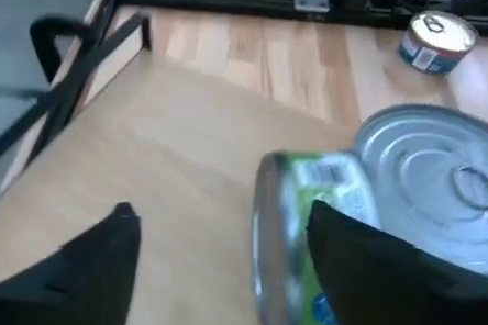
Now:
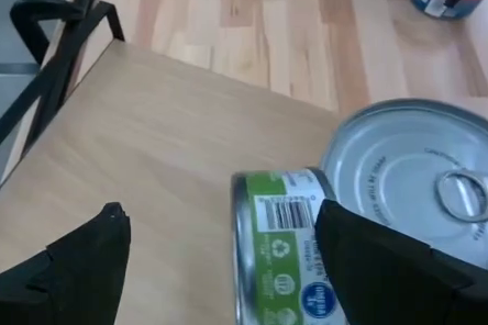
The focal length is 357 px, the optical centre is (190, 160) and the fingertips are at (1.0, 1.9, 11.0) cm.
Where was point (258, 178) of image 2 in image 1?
[300, 154]
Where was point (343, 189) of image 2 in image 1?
[371, 173]
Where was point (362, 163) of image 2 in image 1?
[386, 153]
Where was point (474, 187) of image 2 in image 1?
[484, 180]
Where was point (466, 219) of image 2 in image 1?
[479, 205]
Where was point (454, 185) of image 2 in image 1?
[467, 177]
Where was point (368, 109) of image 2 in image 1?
[388, 111]
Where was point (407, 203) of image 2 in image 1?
[427, 189]
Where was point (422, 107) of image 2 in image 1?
[434, 112]
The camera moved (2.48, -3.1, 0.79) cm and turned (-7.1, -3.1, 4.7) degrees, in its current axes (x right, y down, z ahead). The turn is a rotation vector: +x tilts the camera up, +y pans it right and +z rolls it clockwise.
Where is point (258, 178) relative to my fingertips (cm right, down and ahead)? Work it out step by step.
Same point in image 1: (300, 154)
Lens distortion: small
Without the rotation = (300, 154) rotated by (7.1, 3.1, -4.7) degrees = (320, 99)
Parallax in y = 99 - 178 = -79 px
Pixels from centre = 99 - 160 = -61 px
Depth = (focal length * move down - pixels from centre * move ahead) / parallax = (357 * (-3.1) - (-61) * 0.79) / (-79) = (-1106.7 - (-48.19)) / (-79) = -1058.51 / (-79) = 13.4 cm
Right of the camera = (x - centre x) * depth / focal length = (258 - 190) * 13.4 / 357 = 2.6 cm
Down from the camera = (y - centre y) * depth / focal length = (178 - 160) * 13.4 / 357 = 0.7 cm
Offset = (right, down, depth) - fingertips = (2.6, 0.7, 13.4) - (1.0, 1.9, 11.0) = (1.6, -1.2, 2.4) cm
Between the fingers? no
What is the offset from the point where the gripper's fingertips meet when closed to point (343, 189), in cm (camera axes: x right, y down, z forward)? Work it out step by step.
Same point in image 1: (371, 173)
Lens distortion: small
Without the rotation = (371, 173) rotated by (7.1, 3.1, -4.7) degrees = (396, 112)
Parallax in y = 112 - 189 = -77 px
Pixels from centre = 112 - 160 = -48 px
Depth = (focal length * move down - pixels from centre * move ahead) / parallax = (357 * (-3.1) - (-48) * 0.79) / (-77) = (-1106.7 - (-37.92)) / (-77) = -1068.78 / (-77) = 13.9 cm
Right of the camera = (x - centre x) * depth / focal length = (343 - 190) * 13.9 / 357 = 6.0 cm
Down from the camera = (y - centre y) * depth / focal length = (189 - 160) * 13.9 / 357 = 1.1 cm
Offset = (right, down, depth) - fingertips = (6.0, 1.1, 13.9) - (1.0, 1.9, 11.0) = (5.0, -0.8, 2.9) cm
Between the fingers? no
